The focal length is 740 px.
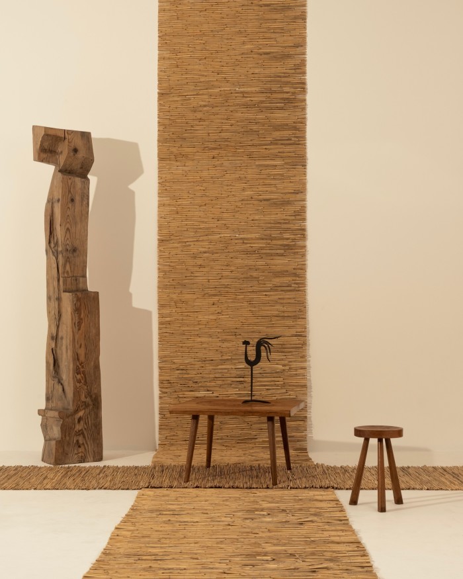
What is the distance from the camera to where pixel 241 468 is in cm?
427

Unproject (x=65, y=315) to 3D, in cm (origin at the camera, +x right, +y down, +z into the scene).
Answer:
(-99, 16, 442)

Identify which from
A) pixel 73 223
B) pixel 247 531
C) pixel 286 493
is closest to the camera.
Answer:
pixel 247 531

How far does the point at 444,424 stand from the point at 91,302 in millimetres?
2347

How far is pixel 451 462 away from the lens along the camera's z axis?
4441mm

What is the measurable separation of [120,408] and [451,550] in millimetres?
2591

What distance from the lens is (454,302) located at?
15.7 ft

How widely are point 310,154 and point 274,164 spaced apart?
0.25 m

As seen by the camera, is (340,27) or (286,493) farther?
(340,27)

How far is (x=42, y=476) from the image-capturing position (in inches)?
158

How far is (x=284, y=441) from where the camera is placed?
13.6 ft

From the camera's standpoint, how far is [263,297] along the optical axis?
4773mm

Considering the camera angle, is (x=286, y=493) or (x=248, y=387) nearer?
(x=286, y=493)

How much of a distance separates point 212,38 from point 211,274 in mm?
1555

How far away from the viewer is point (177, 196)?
190 inches

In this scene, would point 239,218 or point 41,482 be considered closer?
point 41,482

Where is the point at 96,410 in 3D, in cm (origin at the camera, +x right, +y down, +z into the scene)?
(-82, 73, 448)

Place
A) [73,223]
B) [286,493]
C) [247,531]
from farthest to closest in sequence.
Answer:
[73,223] → [286,493] → [247,531]

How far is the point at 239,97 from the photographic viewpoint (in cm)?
486

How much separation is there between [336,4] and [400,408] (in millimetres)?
2672

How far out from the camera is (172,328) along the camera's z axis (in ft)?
15.7

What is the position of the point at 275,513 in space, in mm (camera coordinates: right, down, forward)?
(189, 961, 3197)

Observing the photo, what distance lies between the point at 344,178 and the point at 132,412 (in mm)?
2050
